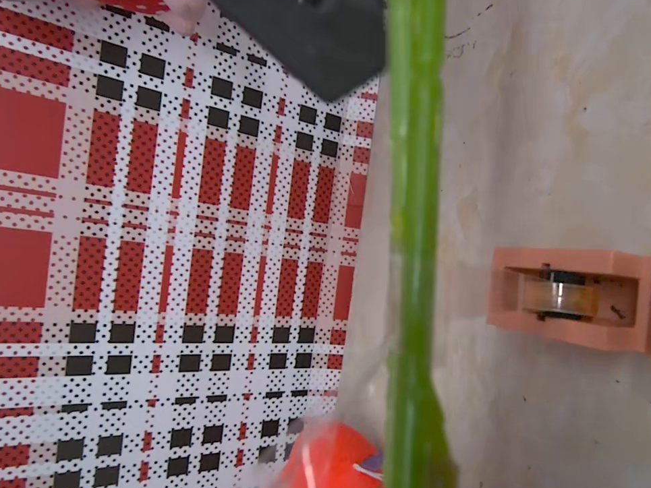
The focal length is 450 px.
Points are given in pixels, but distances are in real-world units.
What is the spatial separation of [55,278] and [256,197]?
0.679ft

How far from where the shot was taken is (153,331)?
1.694ft

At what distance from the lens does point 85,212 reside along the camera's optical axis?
0.483m

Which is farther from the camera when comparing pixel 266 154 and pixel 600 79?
pixel 266 154

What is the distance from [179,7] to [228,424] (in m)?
0.412

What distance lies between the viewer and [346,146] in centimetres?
59.0

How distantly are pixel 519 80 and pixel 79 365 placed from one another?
0.477 metres

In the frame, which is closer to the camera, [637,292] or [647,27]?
[637,292]

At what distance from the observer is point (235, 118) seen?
53.4 centimetres

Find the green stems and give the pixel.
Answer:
(412, 210)

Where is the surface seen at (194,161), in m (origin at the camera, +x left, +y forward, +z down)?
(0.135, 0.520, -0.082)

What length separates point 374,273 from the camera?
1.649 feet

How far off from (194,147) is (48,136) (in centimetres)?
12.5

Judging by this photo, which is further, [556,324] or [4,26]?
[4,26]

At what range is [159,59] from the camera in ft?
1.637

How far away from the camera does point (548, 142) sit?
296 millimetres

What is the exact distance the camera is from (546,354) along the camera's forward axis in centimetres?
27.9

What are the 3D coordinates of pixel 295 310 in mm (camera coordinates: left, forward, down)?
(33, 581, 79)
